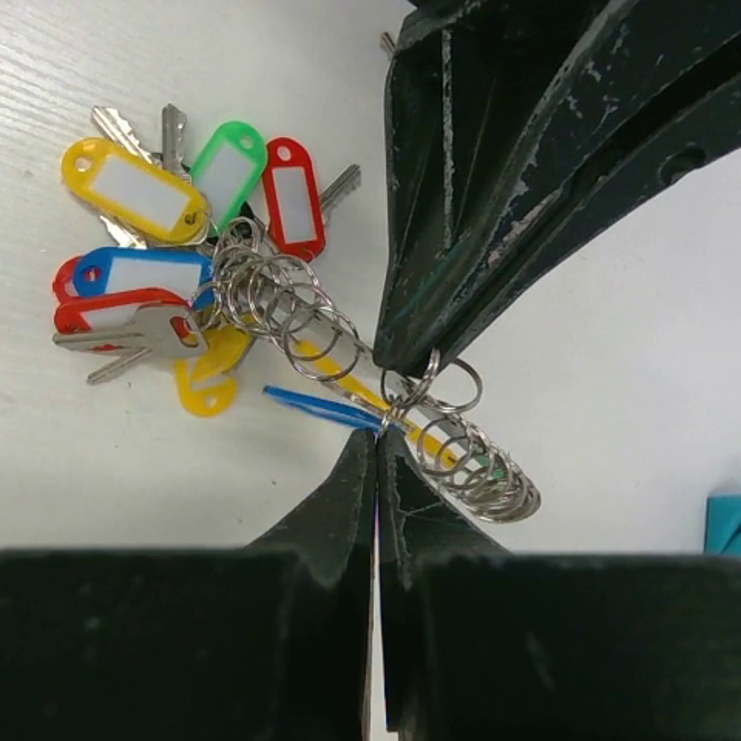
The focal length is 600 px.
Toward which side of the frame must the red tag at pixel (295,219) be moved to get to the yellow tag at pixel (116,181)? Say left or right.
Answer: left
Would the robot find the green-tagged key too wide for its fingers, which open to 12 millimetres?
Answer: yep
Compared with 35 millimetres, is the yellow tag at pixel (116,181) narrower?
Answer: yep
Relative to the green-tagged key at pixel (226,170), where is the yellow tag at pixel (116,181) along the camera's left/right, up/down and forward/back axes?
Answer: left: 32 millimetres, down: 10 millimetres and back: 20 millimetres
